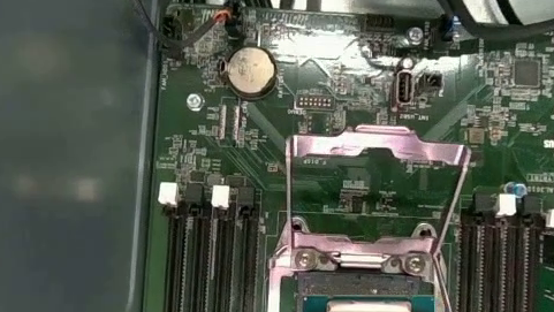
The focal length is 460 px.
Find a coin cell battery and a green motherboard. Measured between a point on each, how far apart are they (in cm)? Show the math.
Coin cell battery: at (249, 69), depth ≈ 19.4 cm
Green motherboard: at (528, 120), depth ≈ 20.5 cm
Gap in the image plane ≈ 12.5 cm
Depth gap = 20.5 - 19.4 = 1.1 cm
Total distance = √(gap in the image plane² + depth gap²) = √(12.5² + 1.1²) = 12.5 cm
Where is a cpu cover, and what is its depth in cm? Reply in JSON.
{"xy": [378, 137], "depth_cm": 14.4}
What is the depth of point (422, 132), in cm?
20.2
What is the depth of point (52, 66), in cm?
12.4
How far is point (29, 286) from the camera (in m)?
0.119
